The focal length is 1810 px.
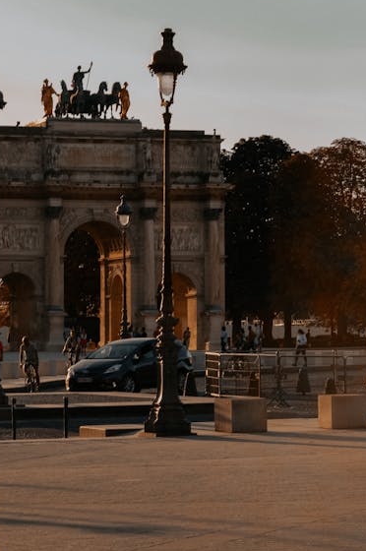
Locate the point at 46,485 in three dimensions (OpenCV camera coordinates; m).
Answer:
(-1.56, 2.41, 21.01)

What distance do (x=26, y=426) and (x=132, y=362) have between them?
13011 millimetres

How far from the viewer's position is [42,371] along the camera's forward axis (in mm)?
67960

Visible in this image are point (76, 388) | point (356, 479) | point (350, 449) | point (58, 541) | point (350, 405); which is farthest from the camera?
point (76, 388)

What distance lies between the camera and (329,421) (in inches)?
1218

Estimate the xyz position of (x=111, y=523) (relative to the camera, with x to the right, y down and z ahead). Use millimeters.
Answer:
(-656, 2290, 16889)

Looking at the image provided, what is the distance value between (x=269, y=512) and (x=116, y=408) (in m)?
20.8

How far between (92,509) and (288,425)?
14.1m

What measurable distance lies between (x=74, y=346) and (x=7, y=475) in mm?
56520

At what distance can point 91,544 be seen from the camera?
50.3 feet

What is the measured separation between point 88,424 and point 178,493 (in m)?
16.7

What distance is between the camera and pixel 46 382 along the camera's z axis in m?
60.9

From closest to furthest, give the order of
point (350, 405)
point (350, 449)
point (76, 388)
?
point (350, 449) → point (350, 405) → point (76, 388)

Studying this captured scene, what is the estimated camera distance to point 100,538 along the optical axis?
1574 cm

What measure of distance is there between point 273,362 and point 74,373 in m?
16.6

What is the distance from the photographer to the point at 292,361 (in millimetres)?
64477

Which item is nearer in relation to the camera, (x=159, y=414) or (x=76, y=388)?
(x=159, y=414)

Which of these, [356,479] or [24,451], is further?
[24,451]

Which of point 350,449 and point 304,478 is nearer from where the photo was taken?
point 304,478

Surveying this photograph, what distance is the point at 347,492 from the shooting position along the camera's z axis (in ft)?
63.6

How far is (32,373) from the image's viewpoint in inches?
2142

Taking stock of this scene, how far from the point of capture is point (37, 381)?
2165 inches

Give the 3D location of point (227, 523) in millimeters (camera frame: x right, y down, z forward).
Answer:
(410, 2263, 16653)
